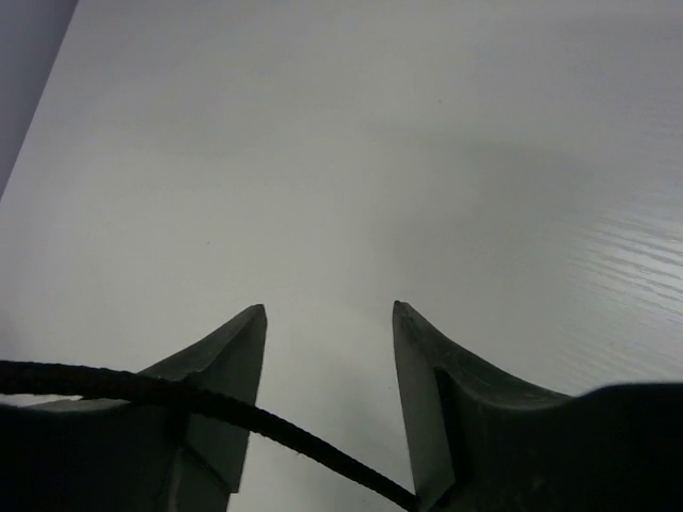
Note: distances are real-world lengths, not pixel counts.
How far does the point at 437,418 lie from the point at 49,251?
0.499 meters

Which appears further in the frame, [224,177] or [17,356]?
[17,356]

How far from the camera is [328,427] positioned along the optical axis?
236mm

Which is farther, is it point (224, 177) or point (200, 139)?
point (200, 139)

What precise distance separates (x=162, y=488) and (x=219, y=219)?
10.48 inches

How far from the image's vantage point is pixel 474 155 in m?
0.224

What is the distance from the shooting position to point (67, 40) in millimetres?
541

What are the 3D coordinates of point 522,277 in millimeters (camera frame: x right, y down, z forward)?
(85, 9, 199)

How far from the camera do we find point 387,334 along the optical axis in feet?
0.750

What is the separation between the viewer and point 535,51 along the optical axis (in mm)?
217

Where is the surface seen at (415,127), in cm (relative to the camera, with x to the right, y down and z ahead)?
(4.2, -7.7, 24.5)

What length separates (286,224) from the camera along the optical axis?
0.281m

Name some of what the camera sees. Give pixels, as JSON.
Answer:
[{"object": "cable", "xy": [129, 386]}]

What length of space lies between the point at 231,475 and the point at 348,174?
0.196m

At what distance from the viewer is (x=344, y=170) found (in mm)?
266

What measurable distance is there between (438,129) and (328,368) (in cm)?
15.0

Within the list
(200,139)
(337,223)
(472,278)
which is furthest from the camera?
(200,139)

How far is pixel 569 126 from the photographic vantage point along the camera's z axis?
0.202 m
